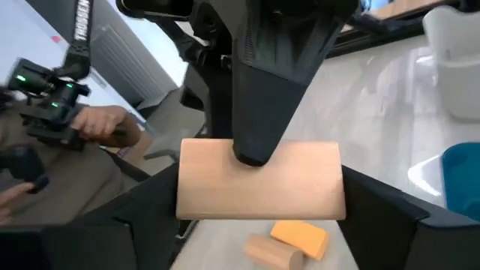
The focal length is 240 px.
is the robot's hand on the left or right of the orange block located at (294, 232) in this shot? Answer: left
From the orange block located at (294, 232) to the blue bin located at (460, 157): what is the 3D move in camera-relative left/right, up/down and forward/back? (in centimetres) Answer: 12cm to the right / 9cm up / 8cm back
